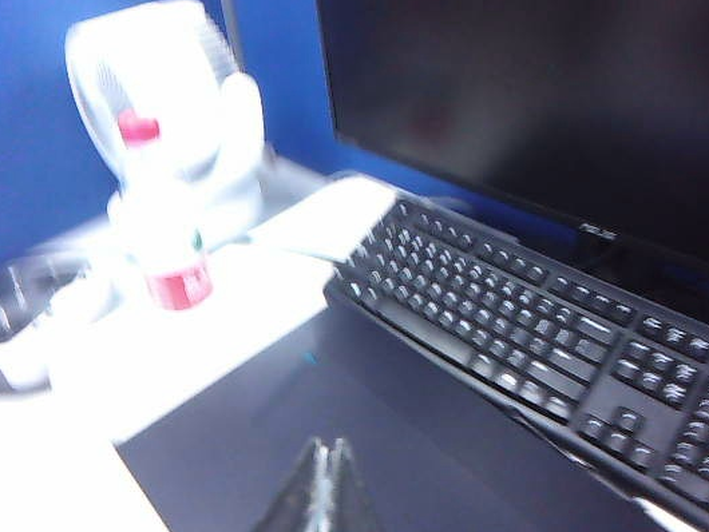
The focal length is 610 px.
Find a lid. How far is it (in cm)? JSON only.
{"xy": [139, 130], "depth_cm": 51.0}
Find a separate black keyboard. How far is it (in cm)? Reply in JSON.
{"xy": [686, 415], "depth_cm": 46.5}
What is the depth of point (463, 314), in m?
0.57
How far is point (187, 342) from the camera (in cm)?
60.3
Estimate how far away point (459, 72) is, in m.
0.51
